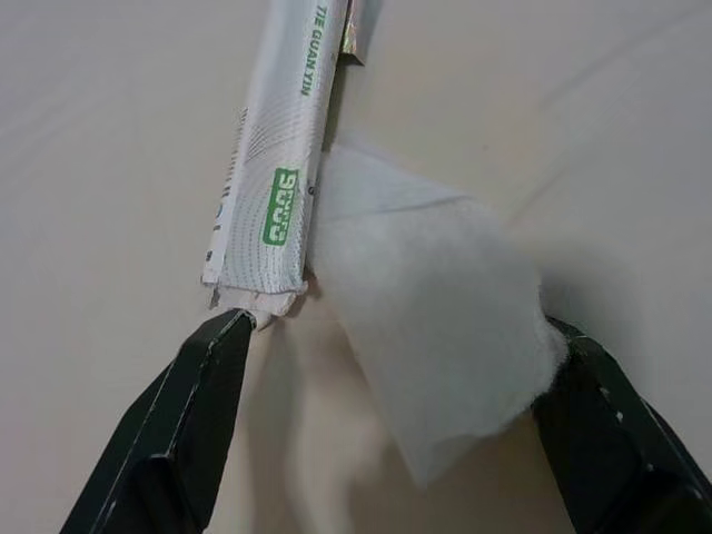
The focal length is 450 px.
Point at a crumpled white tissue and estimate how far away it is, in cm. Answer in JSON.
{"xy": [446, 322], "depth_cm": 9.5}
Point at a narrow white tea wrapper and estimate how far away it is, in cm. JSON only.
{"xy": [272, 188], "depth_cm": 11.9}
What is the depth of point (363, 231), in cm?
11.2
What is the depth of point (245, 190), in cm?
12.2
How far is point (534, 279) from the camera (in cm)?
10.0
